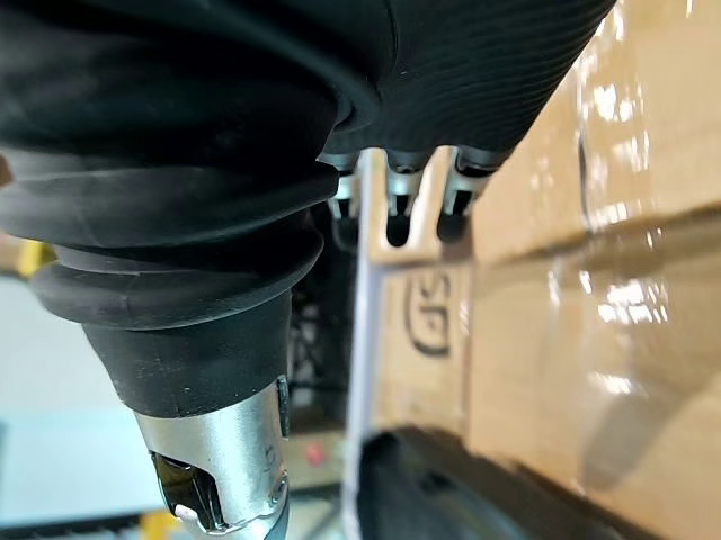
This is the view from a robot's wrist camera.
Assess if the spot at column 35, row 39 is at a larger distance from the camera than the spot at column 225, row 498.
no

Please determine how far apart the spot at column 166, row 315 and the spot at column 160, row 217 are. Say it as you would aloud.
two centimetres

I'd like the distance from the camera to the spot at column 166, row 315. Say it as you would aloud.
six centimetres

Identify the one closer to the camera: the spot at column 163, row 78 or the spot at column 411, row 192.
the spot at column 163, row 78

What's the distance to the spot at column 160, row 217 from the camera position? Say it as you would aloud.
five centimetres

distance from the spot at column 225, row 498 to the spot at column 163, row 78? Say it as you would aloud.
ten centimetres

